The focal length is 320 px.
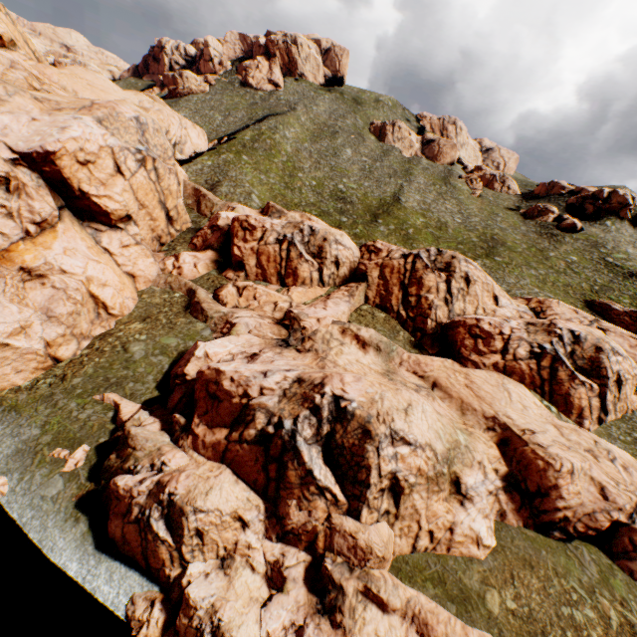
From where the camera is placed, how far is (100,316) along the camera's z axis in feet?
101

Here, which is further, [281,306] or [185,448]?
[281,306]

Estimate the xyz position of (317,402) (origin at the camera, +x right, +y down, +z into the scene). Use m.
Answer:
(-0.09, 5.14, 19.47)

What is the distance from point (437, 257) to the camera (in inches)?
1588

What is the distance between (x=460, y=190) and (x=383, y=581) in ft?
253

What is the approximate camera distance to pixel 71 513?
18531 millimetres

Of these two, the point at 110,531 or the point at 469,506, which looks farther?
the point at 469,506

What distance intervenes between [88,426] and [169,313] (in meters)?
13.9

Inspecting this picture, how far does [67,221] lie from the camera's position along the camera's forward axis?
106ft

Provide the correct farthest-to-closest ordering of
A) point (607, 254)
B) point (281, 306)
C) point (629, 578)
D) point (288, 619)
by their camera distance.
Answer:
point (607, 254) > point (281, 306) > point (629, 578) > point (288, 619)

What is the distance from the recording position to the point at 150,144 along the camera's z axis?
40188 millimetres

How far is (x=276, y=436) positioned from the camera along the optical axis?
731 inches

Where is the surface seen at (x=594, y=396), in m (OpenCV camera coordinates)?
(24.66, 6.98, 28.44)

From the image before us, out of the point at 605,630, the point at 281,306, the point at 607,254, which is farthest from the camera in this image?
the point at 607,254

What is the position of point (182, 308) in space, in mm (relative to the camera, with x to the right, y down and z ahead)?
(-14770, -1136, 34625)

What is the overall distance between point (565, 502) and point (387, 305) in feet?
77.7

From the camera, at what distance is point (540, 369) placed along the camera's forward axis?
1151 inches

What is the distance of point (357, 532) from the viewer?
16922mm

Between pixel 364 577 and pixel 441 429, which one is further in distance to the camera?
pixel 441 429

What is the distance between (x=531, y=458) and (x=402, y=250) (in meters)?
27.8

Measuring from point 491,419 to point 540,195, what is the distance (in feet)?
246

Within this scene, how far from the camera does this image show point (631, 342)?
3538cm

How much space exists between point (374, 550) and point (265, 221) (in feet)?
120
